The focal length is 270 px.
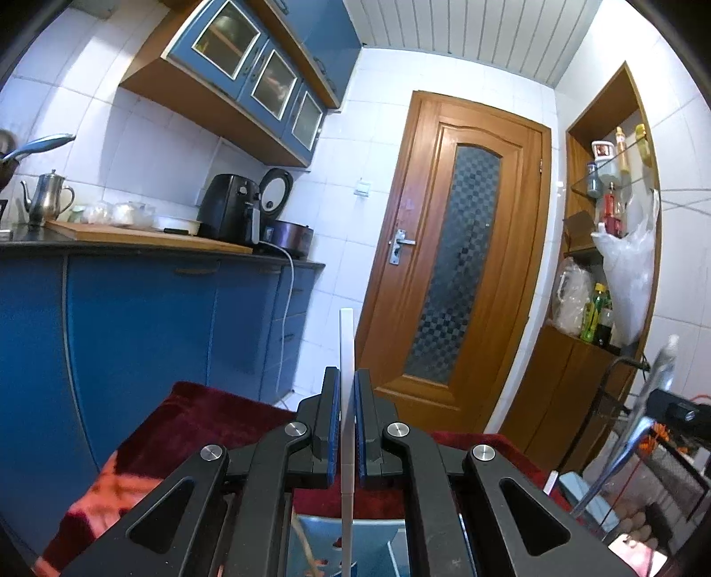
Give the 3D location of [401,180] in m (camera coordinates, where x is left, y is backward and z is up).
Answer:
(-0.271, -1.306, 0.637)

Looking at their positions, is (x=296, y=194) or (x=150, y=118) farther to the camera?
(x=296, y=194)

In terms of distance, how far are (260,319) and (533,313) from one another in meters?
1.320

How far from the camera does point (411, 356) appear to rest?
54.74 inches

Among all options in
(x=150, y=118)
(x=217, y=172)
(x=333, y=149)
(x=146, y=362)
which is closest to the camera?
(x=146, y=362)

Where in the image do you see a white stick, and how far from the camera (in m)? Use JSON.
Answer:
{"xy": [346, 355], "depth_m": 0.123}

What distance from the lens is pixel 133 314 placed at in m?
0.461

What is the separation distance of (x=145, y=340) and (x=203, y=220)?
0.613 m

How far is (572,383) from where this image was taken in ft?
2.306

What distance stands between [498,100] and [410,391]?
1789 mm

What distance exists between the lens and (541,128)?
1.066 metres

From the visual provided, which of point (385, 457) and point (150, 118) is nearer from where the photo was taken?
point (385, 457)

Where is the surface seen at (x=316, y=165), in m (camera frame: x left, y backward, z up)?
(0.189, -1.428, 0.794)

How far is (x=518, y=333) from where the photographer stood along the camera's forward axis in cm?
123.4

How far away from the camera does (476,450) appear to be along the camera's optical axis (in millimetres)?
64

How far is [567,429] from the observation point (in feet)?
2.104

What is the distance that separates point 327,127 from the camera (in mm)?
1389

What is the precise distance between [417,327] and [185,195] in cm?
128.8
